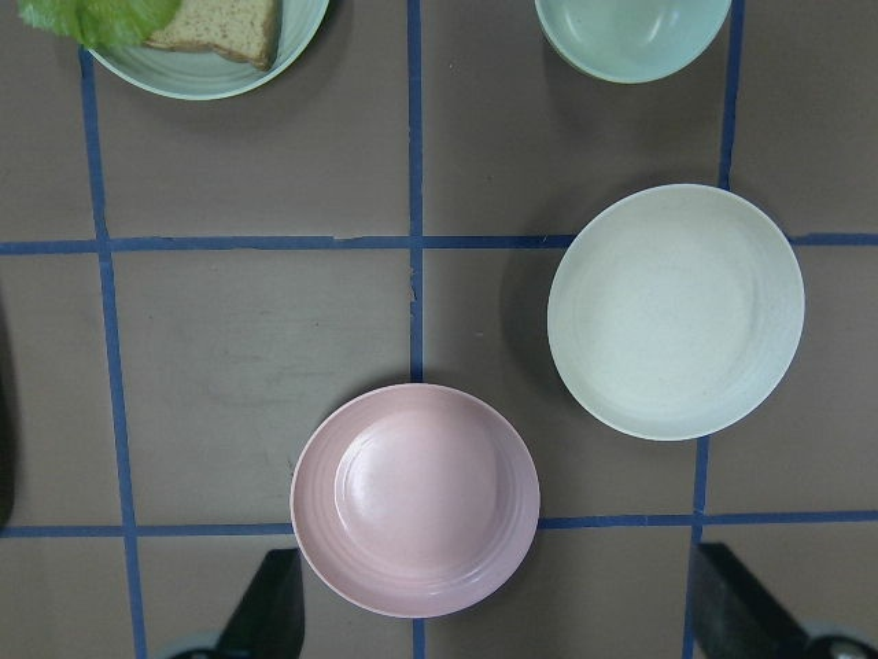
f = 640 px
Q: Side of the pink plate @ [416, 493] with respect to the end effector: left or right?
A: Left
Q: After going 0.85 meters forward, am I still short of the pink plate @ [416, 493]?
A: Nope
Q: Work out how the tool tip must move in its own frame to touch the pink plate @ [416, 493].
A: Left: 0.037 meters; down: 0.121 meters; forward: 0.365 meters
